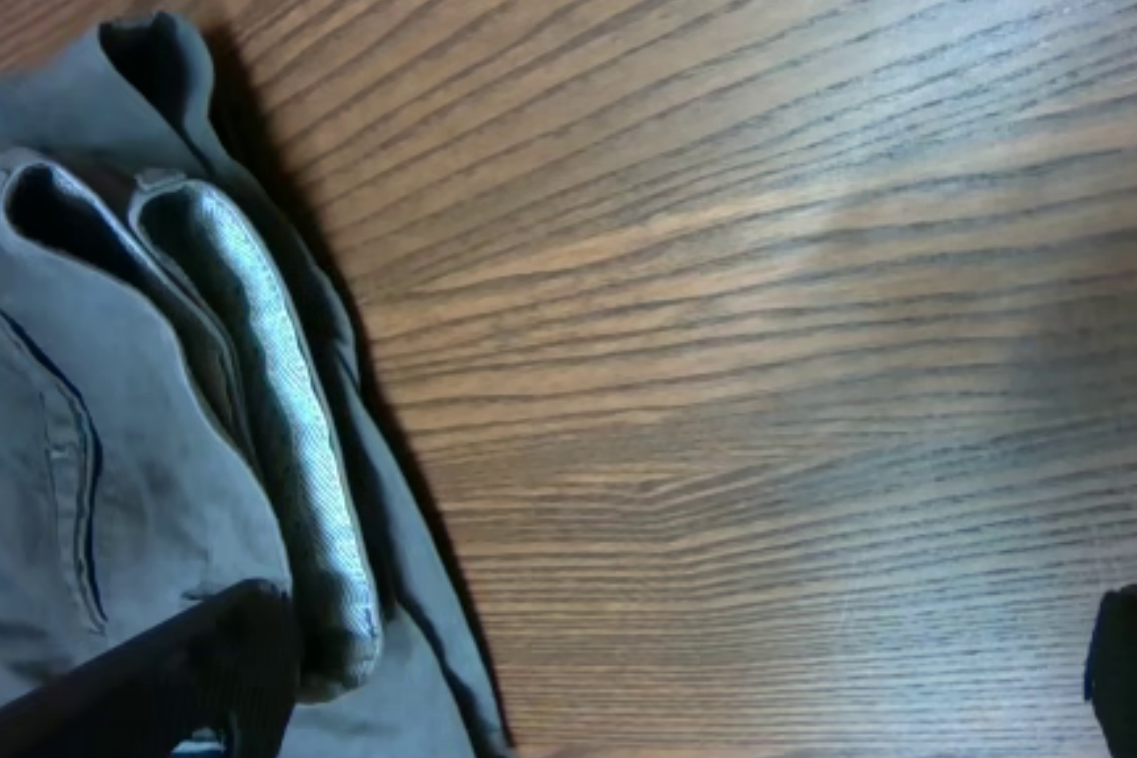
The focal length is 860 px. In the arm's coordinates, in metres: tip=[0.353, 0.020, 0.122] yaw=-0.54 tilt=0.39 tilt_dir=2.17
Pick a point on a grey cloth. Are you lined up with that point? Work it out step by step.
Grey cloth: at (88, 401)
Spot straight below the gripper: (881, 322)
Error right in the image ≈ -0.256 m
Error up in the image ≈ -0.046 m
Image right, in the arm's axes = (cos(yaw), sin(yaw)) = (cos(-0.54), sin(-0.54)) = (0.858, -0.514)
Image up, in the arm's axes = (-sin(yaw), cos(yaw)) = (0.514, 0.858)
Move = error right × image right + error up × image up = -0.256 × (0.858, -0.514) + (-0.046) × (0.514, 0.858) = (-0.243, 0.092) m
Goal = tip + move = (0.353, 0.020) + (-0.243, 0.092) = (0.110, 0.112) m
Distance to move = √((-0.243)² + 0.092²) = 0.260 m
Lined up (within 0.02 m)? 0.260 ≥ 0.02, so no
